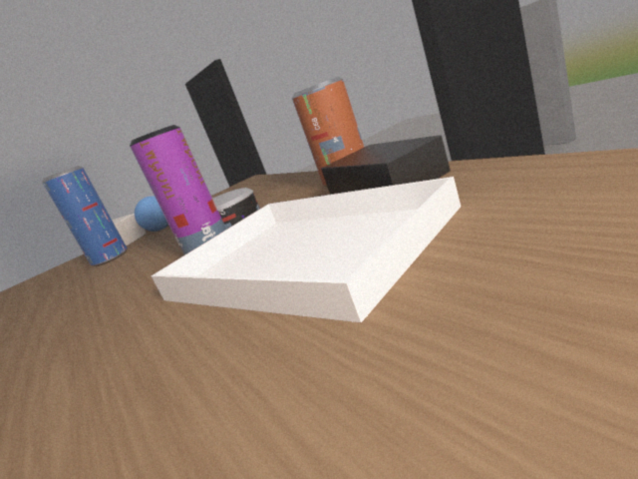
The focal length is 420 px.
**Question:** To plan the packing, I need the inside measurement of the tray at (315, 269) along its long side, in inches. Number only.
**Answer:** 8.0

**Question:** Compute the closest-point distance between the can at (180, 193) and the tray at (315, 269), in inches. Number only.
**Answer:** 1.4

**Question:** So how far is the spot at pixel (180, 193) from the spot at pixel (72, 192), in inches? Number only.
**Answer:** 8.9

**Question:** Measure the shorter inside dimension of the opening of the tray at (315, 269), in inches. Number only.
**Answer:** 5.7

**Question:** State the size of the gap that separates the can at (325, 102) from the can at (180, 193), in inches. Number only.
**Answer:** 5.5

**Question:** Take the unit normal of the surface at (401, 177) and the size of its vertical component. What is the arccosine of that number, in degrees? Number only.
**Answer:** 90

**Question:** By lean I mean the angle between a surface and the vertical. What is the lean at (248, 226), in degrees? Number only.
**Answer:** 0

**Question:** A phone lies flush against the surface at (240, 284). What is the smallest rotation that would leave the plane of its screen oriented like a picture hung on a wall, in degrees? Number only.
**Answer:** 1

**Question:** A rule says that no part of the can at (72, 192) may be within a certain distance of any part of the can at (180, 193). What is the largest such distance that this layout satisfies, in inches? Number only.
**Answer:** 6.8

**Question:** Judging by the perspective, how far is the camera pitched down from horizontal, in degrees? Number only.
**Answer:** 19

